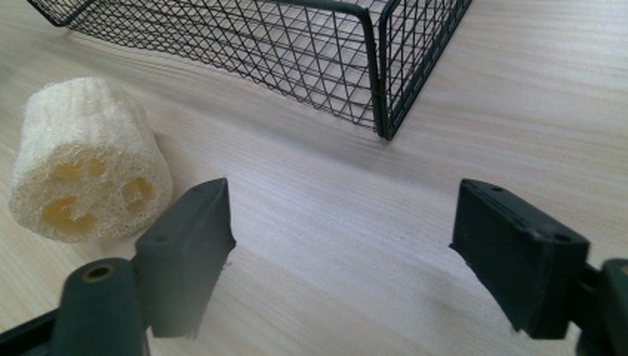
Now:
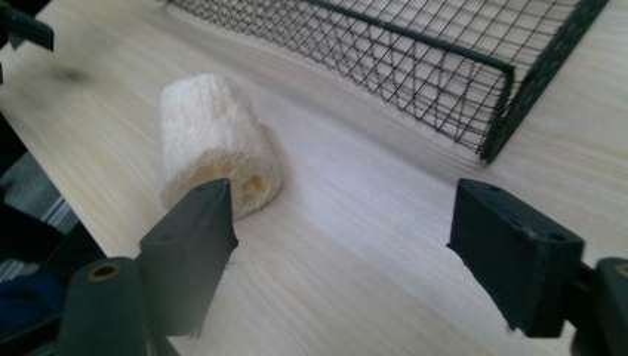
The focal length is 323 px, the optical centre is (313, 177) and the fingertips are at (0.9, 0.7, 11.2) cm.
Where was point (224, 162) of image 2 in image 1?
[88, 159]
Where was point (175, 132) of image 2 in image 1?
[34, 135]
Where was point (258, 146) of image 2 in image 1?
[137, 143]
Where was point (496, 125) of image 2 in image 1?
[376, 86]
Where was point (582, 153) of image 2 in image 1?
[473, 119]
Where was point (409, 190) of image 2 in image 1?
[313, 178]
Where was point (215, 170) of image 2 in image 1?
[77, 169]
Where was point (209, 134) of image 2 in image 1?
[69, 128]
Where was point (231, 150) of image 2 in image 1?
[96, 144]
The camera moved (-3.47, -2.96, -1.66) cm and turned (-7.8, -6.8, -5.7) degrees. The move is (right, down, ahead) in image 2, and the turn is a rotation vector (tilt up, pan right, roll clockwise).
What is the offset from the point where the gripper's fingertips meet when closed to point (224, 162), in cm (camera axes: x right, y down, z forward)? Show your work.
In image 1: (88, 159)
Lens distortion: small
With the camera's turn undone = (88, 159) rotated by (7.8, 6.8, 5.7) degrees = (142, 98)
Shift in x = 142 - 224 = -82 px
Pixels from centre = 142 - 313 = -171 px
Depth = (focal length * move right - pixels from centre * move ahead) / shift = (323 * (-3.47) - (-171) * (-1.66)) / (-82) = (-1120.81 - 283.86) / (-82) = -1404.67 / (-82) = 17.1 cm
Right of the camera = (x - centre x) * depth / focal length = (224 - 313) * 17.1 / 323 = -4.7 cm
Down from the camera = (y - centre y) * depth / focal length = (162 - 177) * 17.1 / 323 = -0.8 cm
From the fingertips = (right, down, depth) - fingertips = (-4.7, -0.8, 17.1) - (0.9, 0.7, 11.2) = (-5.6, -1.5, 5.9) cm
Between the fingers? no
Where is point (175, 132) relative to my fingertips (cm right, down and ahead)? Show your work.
In image 1: (34, 135)
Lens distortion: small
With the camera's turn undone = (34, 135) rotated by (7.8, 6.8, 5.7) degrees = (95, 71)
Shift in x = 95 - 175 = -80 px
Pixels from centre = 95 - 313 = -218 px
Depth = (focal length * move right - pixels from centre * move ahead) / shift = (323 * (-3.47) - (-218) * (-1.66)) / (-80) = (-1120.81 - 361.88) / (-80) = -1482.69 / (-80) = 18.5 cm
Right of the camera = (x - centre x) * depth / focal length = (175 - 313) * 18.5 / 323 = -7.9 cm
Down from the camera = (y - centre y) * depth / focal length = (132 - 177) * 18.5 / 323 = -2.6 cm
From the fingertips = (right, down, depth) - fingertips = (-7.9, -2.6, 18.5) - (0.9, 0.7, 11.2) = (-8.8, -3.3, 7.3) cm
Between the fingers? no
